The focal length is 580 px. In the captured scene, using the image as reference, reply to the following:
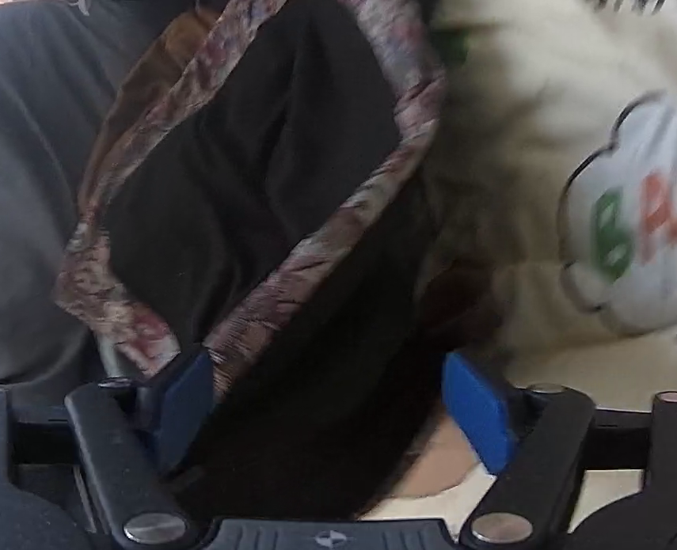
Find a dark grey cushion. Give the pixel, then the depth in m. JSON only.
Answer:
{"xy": [0, 157], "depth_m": 0.634}

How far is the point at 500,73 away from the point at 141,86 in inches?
17.78

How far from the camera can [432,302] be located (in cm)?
41.8

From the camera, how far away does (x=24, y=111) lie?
633 millimetres

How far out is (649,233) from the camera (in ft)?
0.90

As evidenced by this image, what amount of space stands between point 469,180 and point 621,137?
4.84 inches

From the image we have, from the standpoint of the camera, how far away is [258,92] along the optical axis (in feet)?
1.75

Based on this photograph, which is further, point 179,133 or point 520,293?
point 179,133

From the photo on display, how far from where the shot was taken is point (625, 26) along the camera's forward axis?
0.909ft

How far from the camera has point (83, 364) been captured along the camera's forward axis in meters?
0.71

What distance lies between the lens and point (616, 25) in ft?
0.93

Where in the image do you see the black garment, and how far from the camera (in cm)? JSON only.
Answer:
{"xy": [261, 173], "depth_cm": 51.7}

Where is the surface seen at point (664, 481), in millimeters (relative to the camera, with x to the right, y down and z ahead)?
(41, 27, 63)

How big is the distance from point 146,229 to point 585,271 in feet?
1.35

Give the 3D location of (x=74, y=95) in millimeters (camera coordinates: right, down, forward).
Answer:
(-329, -217, 655)

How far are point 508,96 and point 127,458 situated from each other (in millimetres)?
346

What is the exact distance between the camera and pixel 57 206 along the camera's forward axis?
665mm

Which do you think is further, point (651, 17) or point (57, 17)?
point (57, 17)

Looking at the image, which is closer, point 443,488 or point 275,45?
point 443,488
